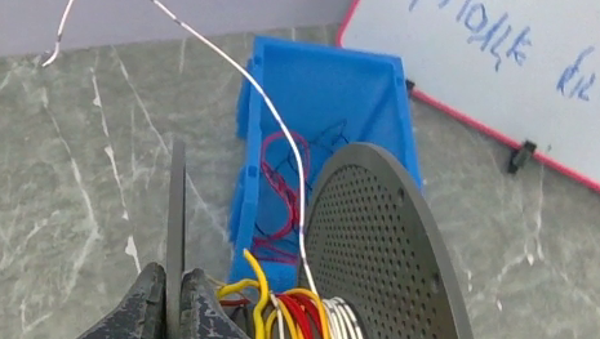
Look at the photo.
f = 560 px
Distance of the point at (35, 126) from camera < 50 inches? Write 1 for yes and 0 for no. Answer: 1
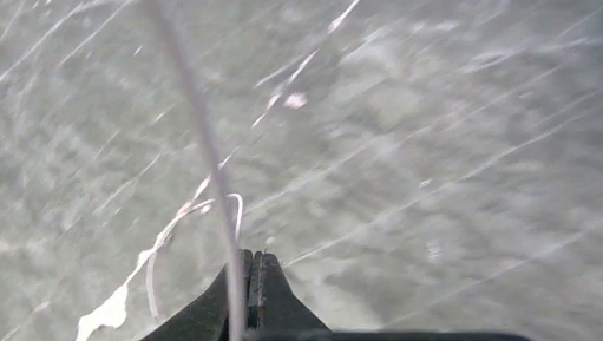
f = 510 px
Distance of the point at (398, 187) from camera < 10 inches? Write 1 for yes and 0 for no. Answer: 1
